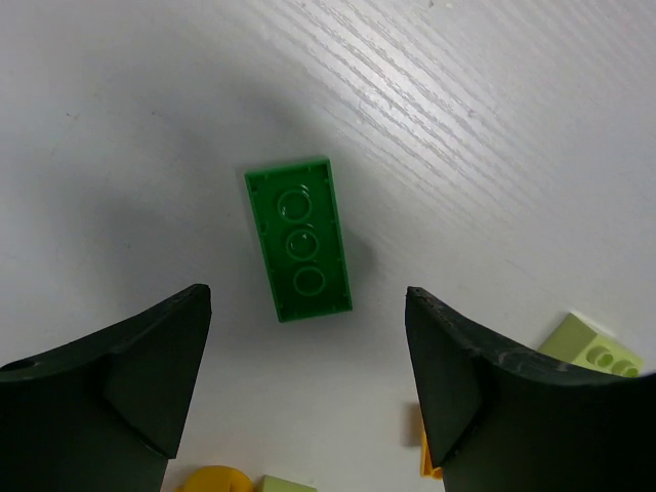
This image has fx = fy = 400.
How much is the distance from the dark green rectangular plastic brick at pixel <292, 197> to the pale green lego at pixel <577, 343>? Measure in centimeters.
The distance is about 14.6 cm.
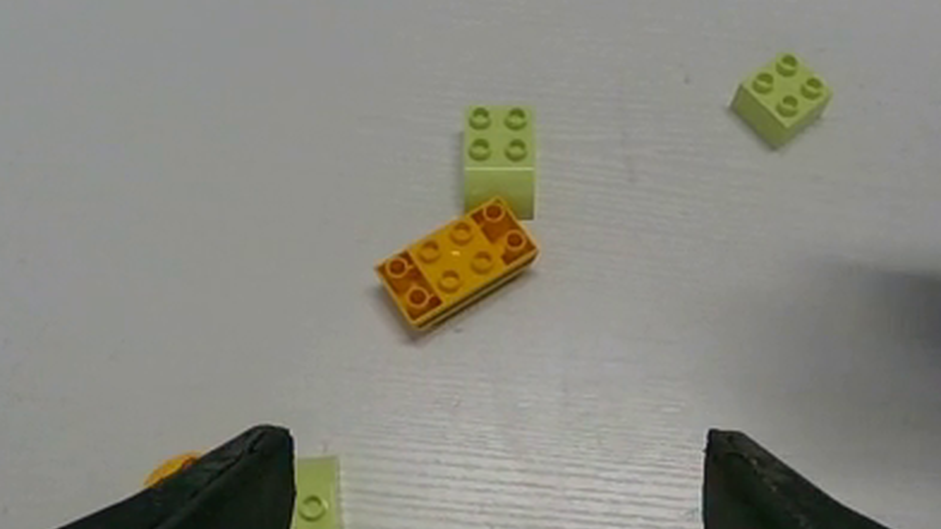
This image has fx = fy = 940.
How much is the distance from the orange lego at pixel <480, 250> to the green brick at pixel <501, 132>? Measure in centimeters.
The distance is about 5.9 cm.
